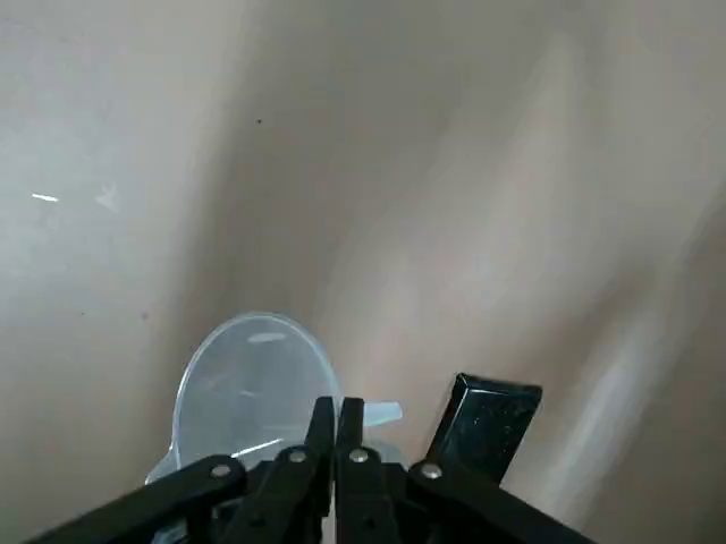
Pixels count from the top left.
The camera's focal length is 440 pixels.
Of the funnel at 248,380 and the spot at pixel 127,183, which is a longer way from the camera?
the spot at pixel 127,183
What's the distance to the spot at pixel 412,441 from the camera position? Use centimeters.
~54.9 centimeters
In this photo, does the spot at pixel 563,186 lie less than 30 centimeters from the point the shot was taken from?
nope
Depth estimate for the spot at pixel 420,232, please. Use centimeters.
~46.0 centimeters
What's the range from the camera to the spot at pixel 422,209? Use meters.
~0.451 meters
